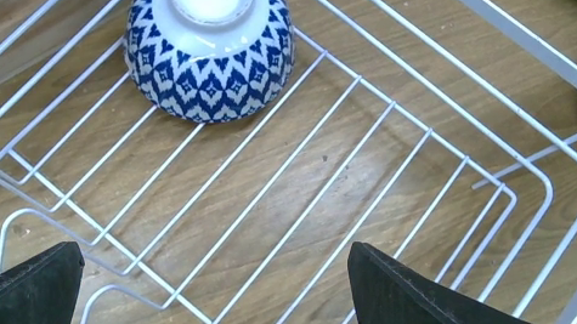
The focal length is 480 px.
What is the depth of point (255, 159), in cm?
33.3
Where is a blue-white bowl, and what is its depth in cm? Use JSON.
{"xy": [210, 44], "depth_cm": 27.3}
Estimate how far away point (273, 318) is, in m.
0.313
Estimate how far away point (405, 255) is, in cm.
32.6
